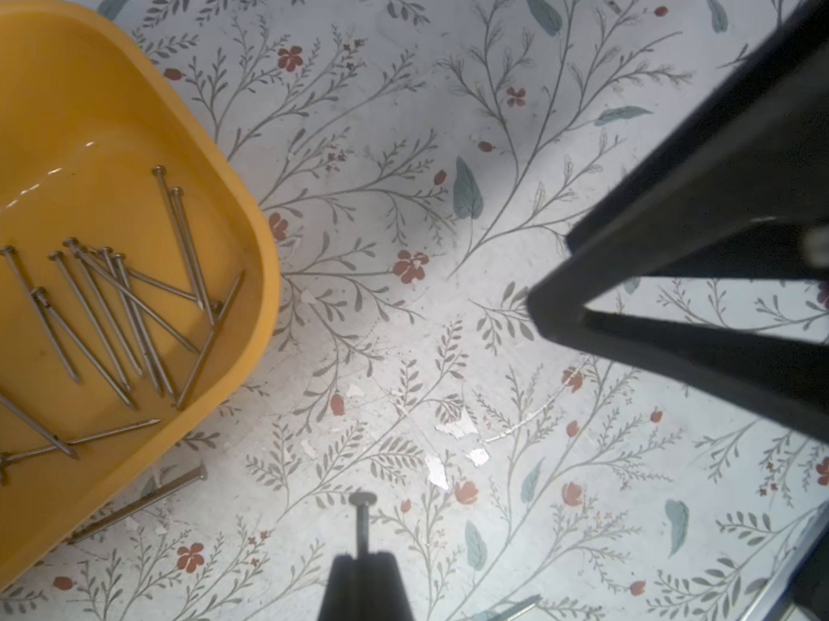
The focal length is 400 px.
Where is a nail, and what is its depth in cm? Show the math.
Pixel: (8, 252)
Endpoints: (5, 246), (80, 381)
Size in the image = sqrt((80 - 5)**2 + (381 - 246)**2) = 154 px
True size ~ 7.3 cm
Distance = focal length * true size / size in the image = 400 * 7.3 / 154 = 19.0 cm
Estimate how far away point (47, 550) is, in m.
0.138
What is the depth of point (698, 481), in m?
0.212
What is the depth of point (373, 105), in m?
0.217
